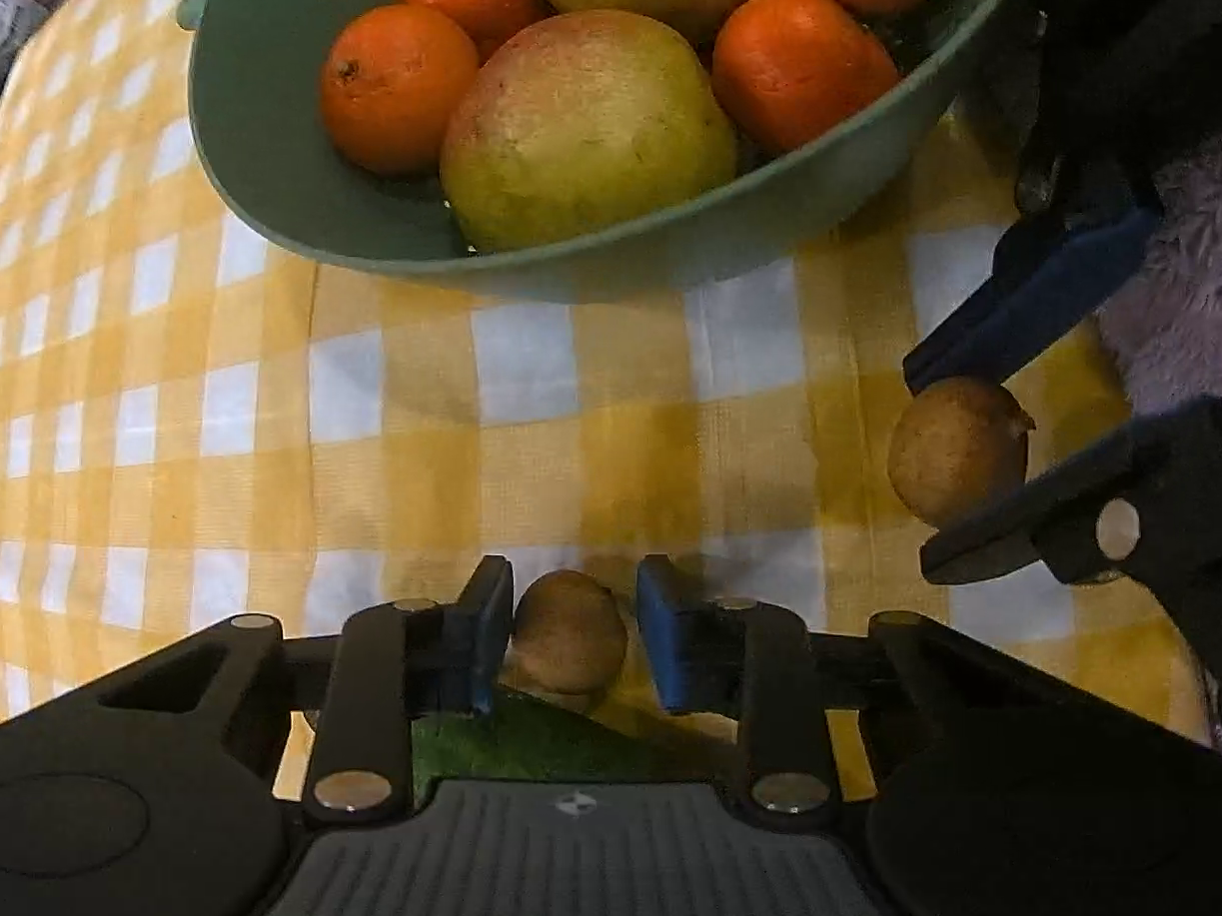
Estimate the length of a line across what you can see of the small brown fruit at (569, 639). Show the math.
Real span ≈ 2.4 cm
Endpoints: (569, 570), (569, 694)
Span in the image = 694 - 570 = 124 px
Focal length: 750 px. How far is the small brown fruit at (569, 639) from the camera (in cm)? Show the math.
Depth = focal length · real span / span in the image = 750 · 2.4 / 124 = 14.5 cm
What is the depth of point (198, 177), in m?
0.23
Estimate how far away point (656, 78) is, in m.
0.12
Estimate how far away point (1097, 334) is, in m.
0.12
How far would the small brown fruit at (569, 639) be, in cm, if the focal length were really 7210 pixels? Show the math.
Depth = focal length · real span / span in the image = 7210 · 2.4 / 124 = 139.5 cm
